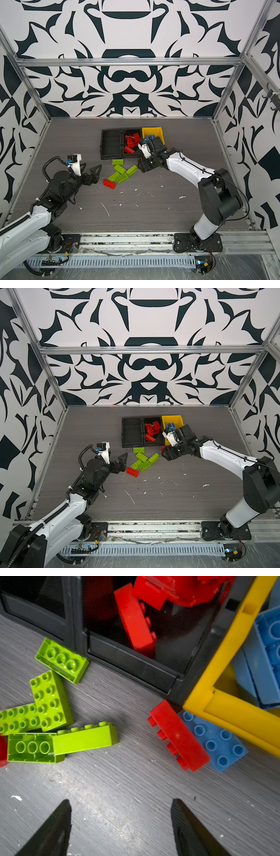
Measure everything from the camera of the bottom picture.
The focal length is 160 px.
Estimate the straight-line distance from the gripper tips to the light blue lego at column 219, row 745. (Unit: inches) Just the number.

4.2

